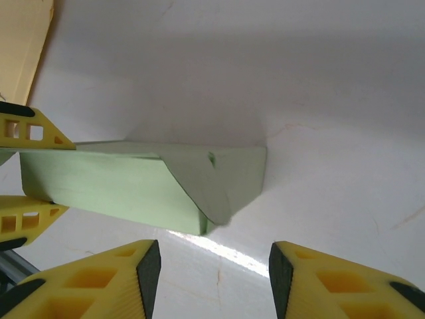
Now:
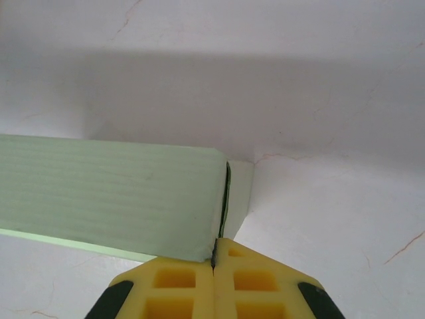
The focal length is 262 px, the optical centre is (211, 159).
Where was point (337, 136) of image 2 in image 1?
[356, 109]
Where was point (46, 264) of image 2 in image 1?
[97, 214]
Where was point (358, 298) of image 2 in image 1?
[365, 260]
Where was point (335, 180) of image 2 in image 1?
[351, 150]
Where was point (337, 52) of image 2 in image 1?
[362, 29]
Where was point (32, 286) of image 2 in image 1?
[85, 230]
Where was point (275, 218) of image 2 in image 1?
[293, 183]
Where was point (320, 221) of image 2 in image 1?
[334, 187]
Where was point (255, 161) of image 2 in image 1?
[278, 131]
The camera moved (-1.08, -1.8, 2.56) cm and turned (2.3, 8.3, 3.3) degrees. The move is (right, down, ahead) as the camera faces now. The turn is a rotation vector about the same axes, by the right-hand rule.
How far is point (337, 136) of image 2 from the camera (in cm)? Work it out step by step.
Same point in image 1: (356, 109)
Lens distortion: small
Without the rotation = (356, 109) rotated by (-2.3, -8.3, -3.3) degrees = (306, 116)
Disparity in x = 306 - 337 = -31 px
Pixels from centre = 306 - 211 = 95 px
Depth = (focal length * move right - pixels from centre * move ahead) / disparity = (262 * (-1.08) - 95 * 2.56) / (-31) = (-282.96 - 243.2) / (-31) = -526.16 / (-31) = 17.0 cm
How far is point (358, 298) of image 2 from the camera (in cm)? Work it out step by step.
Same point in image 1: (365, 260)
Lens distortion: small
Without the rotation = (365, 260) rotated by (-2.3, -8.3, -3.3) degrees = (325, 257)
Disparity in y = 257 - 298 = -41 px
Pixels from centre = 257 - 159 = 98 px
Depth = (focal length * move down - pixels from centre * move ahead) / disparity = (262 * (-1.8) - 98 * 2.56) / (-41) = (-471.6 - 250.88) / (-41) = -722.48 / (-41) = 17.6 cm
